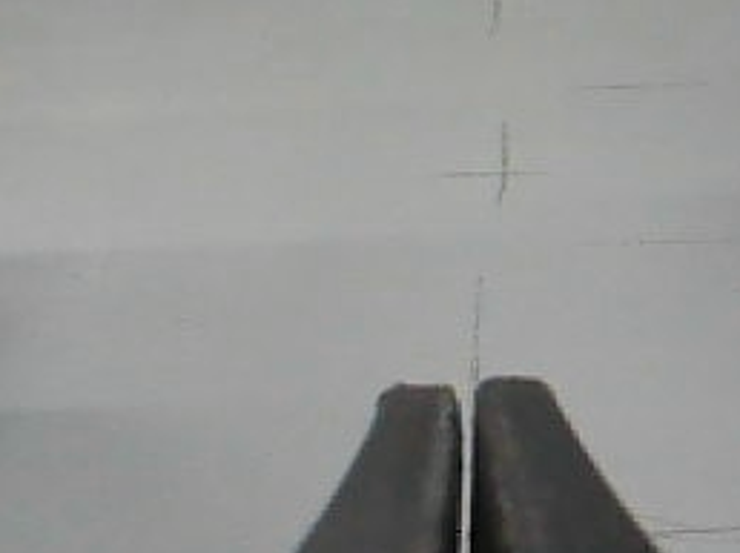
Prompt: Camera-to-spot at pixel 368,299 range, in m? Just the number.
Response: 2.14

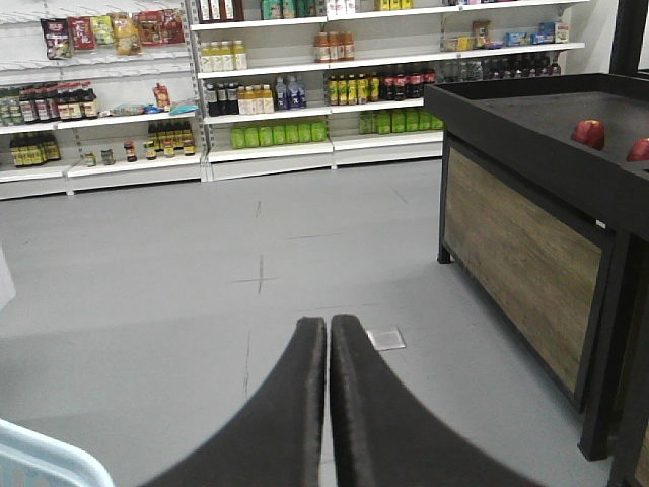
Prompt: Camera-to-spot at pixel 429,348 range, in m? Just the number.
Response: 1.66

